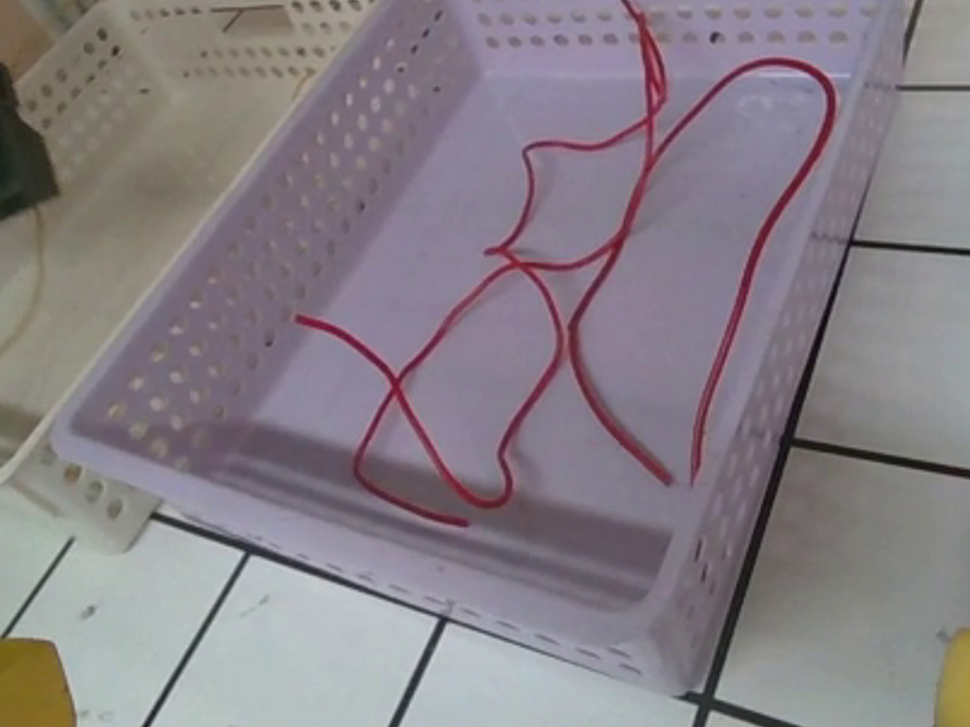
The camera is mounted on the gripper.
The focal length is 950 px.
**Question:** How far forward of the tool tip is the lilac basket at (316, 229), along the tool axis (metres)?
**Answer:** approx. 0.365 metres

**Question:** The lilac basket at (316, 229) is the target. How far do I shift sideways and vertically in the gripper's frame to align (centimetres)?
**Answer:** left by 8.3 centimetres, down by 8.7 centimetres

